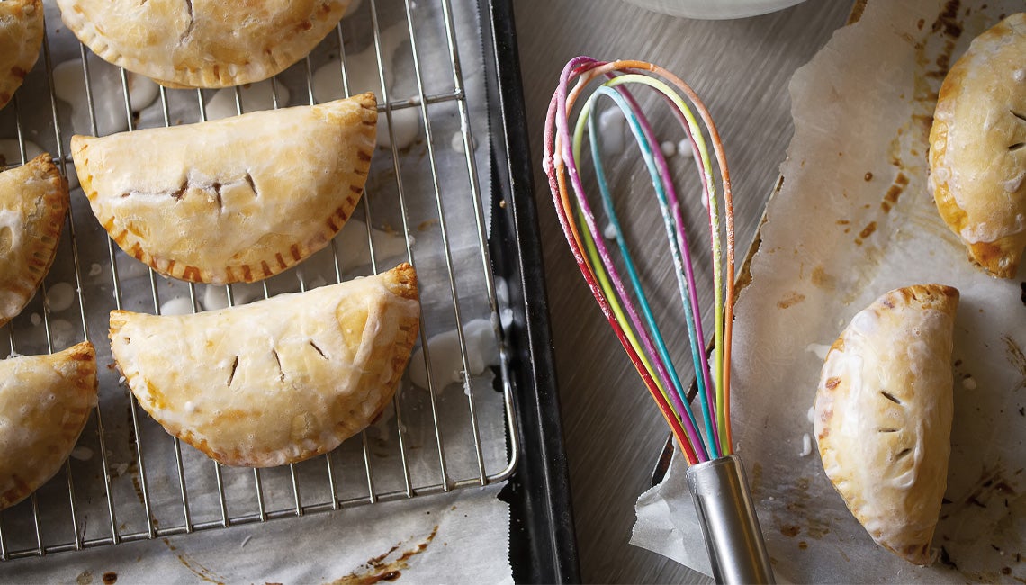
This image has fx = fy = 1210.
**Question:** Work out how far the golden baked hand pie at <274, 368> is from the camera's viewpoint. Give it in inches. Number only.
**Answer:** 17.0

**Question:** What's the depth to the stainless steel whisk handle (inches)? Number only.
**Answer:** 16.5

**Question:** Range to pixel <365, 122> (inches)? Number only.
**Answer:** 17.7

**Question:** Under 40 inches from the camera, the whisk wire loop at <670, 207>?
**Answer:** yes

**Question:** How far does pixel <463, 210> lie from the point of view of this shot (inches)? Number only.
**Answer:** 18.3

**Question:** From this vantage point, how far off is pixel <620, 448> (inches)? Number only.
**Answer:** 18.3

